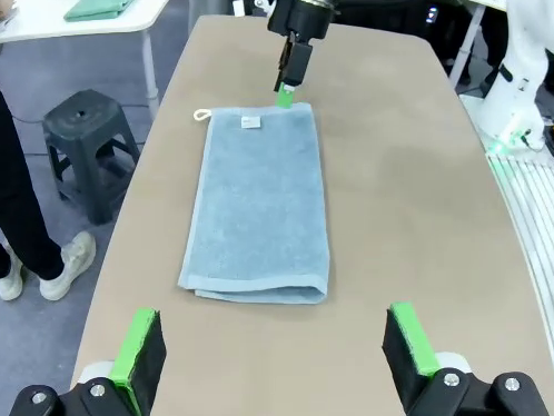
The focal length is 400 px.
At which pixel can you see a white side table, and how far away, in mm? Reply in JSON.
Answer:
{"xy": [52, 10], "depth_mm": 975}

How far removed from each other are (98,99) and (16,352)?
3.251ft

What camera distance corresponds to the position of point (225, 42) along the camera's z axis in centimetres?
84.4

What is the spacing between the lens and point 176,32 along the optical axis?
260.7 cm

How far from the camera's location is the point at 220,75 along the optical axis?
0.759 metres

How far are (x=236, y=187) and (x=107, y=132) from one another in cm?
98.9

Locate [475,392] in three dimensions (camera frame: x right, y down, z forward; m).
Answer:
(0.054, 0.050, 0.093)

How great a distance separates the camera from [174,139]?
0.630m

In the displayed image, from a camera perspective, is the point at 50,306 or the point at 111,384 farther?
the point at 50,306

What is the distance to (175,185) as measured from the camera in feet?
1.862

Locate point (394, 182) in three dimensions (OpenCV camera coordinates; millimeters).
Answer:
(182, -39, 606)

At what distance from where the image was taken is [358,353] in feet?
1.414

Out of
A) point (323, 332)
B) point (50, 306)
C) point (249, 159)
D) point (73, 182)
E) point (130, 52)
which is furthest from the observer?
point (130, 52)

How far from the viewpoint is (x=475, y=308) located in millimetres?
475

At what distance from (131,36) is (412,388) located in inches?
117.25

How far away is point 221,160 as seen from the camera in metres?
0.602

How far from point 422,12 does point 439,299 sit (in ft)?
6.280

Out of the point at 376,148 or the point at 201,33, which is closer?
the point at 376,148
